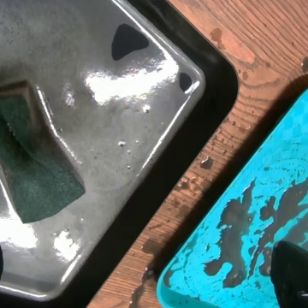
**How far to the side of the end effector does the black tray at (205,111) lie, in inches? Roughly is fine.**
2 right

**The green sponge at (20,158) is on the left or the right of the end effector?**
left

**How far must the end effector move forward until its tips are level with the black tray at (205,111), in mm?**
150

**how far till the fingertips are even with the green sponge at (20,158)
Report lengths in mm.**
91

